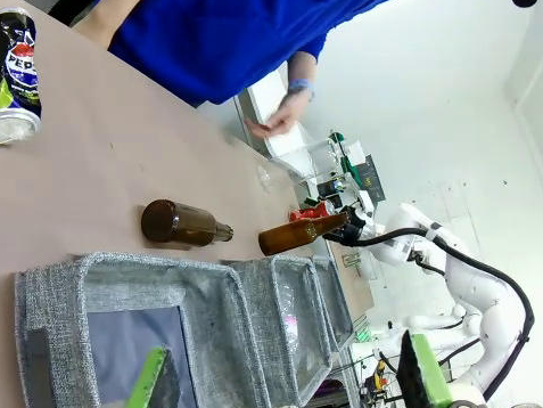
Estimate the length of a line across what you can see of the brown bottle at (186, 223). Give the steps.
Physical size ≈ 4.8 cm
Endpoints: (185, 243), (188, 207)
Apparent size = √((188 − 185)² + (243 − 207)²) = 36 px
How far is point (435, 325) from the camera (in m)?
2.075
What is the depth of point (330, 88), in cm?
284.6
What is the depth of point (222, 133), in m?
0.877
